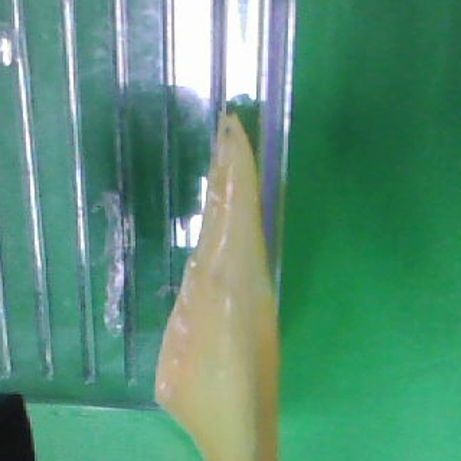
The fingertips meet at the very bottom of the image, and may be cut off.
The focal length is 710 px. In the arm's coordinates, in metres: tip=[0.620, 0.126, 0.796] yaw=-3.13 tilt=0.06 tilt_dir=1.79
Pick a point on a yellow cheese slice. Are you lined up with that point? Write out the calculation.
Yellow cheese slice: pixel (231, 369)
Where the gripper would land: (310, 275)
Error right in the picture ≈ -0.017 m
Error up in the picture ≈ -0.008 m
Picture right, in the arm's axes = (cos(yaw), sin(yaw)) = (cos(-3.13), sin(-3.13)) = (-1.000, -0.012)
Picture up, in the arm's axes = (-sin(yaw), cos(yaw)) = (0.012, -1.000)
Move = error right × picture right + error up × picture up = -0.017 × (-1.000, -0.012) + (-0.008) × (0.012, -1.000) = (0.017, 0.008) m
Target = tip + move = (0.620, 0.126) + (0.017, 0.008) = (0.637, 0.134) m
Length of the move = √(0.017² + 0.008²) = 0.019 m
Lined up (within 0.02 m)? 0.019 < 0.02, so yes
